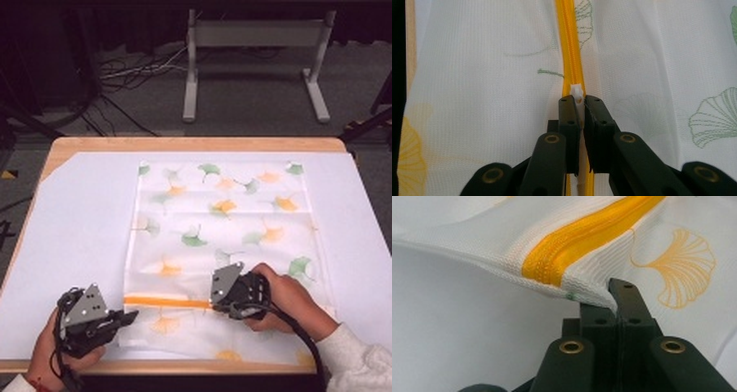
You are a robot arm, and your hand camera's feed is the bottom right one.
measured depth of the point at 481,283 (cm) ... 16
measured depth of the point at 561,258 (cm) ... 11
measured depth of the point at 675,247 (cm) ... 18
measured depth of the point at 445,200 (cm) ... 20
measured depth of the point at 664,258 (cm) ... 17
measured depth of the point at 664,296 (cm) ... 15
